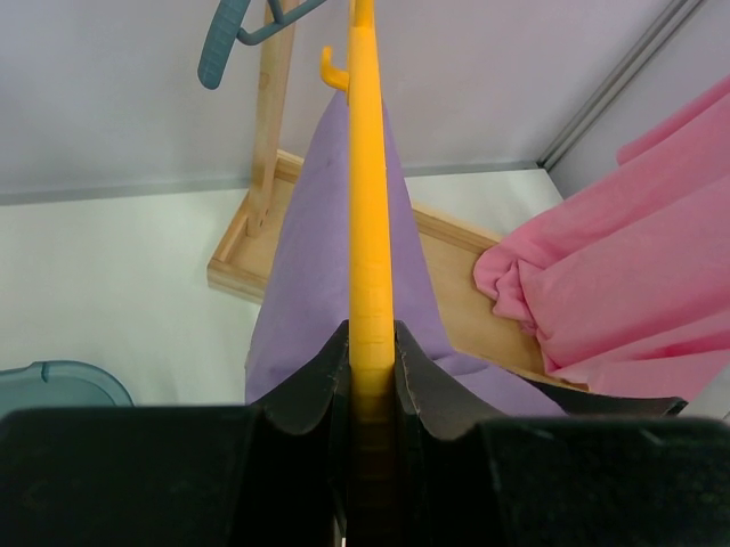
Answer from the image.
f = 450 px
### Which would the camera see as farther away: the spot at pixel column 91, row 390 or the spot at pixel column 115, row 73?
spot at pixel column 115, row 73

### If you measured straight from the spot at pixel column 91, row 390 to the spot at pixel column 366, row 348 with a ruler, what would you get (centimeters)? Digits only.
45.1

### From the camera's point of view, which is nearer: the spot at pixel column 348, row 369 or the spot at pixel column 177, row 60?
spot at pixel column 348, row 369

